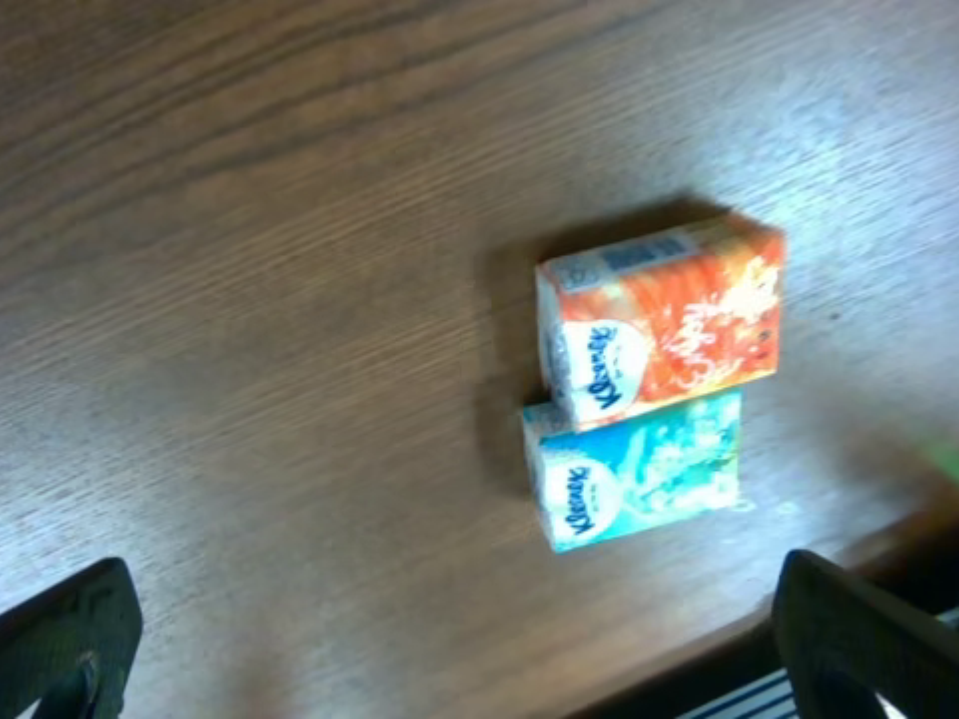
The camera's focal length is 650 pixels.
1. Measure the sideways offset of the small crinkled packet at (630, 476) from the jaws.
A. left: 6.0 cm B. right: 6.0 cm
B
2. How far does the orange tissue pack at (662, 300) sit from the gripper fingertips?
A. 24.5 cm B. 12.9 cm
B
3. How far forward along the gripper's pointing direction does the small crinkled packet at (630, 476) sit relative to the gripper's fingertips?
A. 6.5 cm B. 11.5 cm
B
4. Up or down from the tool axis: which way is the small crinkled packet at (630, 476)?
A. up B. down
B
